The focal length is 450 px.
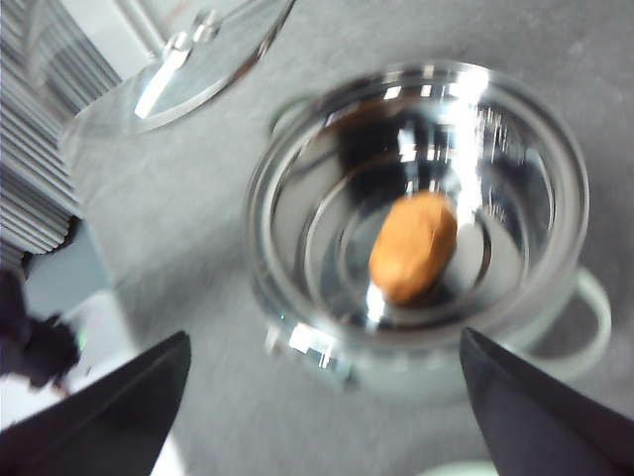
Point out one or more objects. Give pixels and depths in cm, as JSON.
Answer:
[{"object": "potato", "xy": [413, 247], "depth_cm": 33.2}]

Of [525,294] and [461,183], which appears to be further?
[461,183]

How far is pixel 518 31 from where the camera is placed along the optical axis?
0.540 m

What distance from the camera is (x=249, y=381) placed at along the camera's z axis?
424 millimetres

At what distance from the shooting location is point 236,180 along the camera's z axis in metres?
0.543

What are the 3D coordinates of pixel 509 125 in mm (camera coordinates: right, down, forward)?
(140, -84, 342)

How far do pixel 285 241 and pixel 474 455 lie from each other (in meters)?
0.224

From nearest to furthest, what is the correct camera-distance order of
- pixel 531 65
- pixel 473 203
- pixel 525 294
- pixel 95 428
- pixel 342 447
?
1. pixel 95 428
2. pixel 525 294
3. pixel 342 447
4. pixel 473 203
5. pixel 531 65

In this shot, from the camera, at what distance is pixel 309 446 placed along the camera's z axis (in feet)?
1.259

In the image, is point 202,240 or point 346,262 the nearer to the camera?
point 346,262

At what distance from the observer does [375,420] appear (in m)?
0.380

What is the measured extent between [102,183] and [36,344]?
238 mm

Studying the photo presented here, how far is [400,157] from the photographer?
0.423m

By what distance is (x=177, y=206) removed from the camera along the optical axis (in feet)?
1.795

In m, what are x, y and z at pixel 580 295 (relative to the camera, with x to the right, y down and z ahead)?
(0.159, 0.036, 0.281)

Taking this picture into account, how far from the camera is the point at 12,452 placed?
6.9cm

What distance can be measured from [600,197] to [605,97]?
0.124 meters

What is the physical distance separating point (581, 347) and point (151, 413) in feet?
1.203
